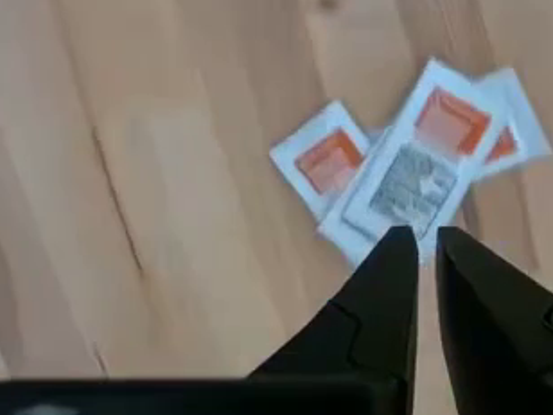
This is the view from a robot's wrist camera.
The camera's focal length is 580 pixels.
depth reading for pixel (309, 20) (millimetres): 197
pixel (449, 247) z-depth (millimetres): 99
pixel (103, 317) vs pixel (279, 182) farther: pixel (103, 317)
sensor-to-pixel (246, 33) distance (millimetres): 206
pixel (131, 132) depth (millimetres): 234
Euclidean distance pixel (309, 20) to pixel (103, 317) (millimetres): 153
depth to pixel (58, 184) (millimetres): 252
